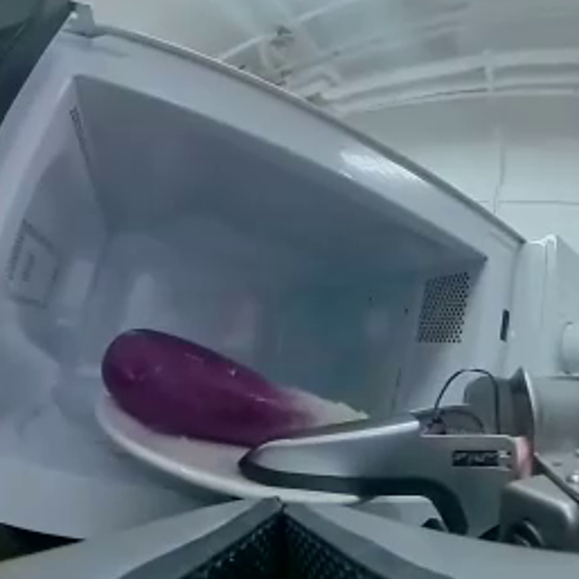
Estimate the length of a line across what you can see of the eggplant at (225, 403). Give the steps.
Actual size ≈ 3.6 cm
Opposite edges: (210, 441), (241, 366)
Apparent size = √((241 − 210)² + (441 − 366)²) = 81 px
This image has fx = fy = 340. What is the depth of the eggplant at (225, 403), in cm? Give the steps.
Depth = focal length × actual size ÷ apparent size = 340 × 3.6 ÷ 81 = 15.1 cm
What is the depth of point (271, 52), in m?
2.221
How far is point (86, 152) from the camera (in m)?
0.184
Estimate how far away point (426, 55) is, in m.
2.084
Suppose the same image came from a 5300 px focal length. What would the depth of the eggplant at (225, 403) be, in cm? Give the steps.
Depth = focal length × actual size ÷ apparent size = 5300 × 3.6 ÷ 81 = 235.6 cm
